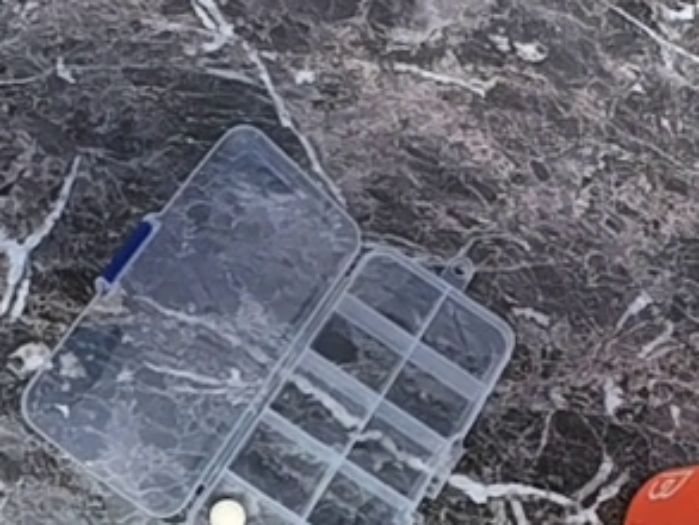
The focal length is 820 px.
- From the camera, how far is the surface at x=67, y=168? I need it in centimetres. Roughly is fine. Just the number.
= 31
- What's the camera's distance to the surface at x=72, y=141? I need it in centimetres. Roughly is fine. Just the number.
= 31
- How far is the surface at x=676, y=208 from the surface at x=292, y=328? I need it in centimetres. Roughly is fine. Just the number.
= 19
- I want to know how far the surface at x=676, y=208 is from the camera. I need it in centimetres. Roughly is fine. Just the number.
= 36
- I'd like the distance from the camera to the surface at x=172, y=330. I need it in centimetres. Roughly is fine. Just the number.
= 29
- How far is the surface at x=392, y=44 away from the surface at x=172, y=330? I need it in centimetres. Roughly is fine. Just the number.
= 16
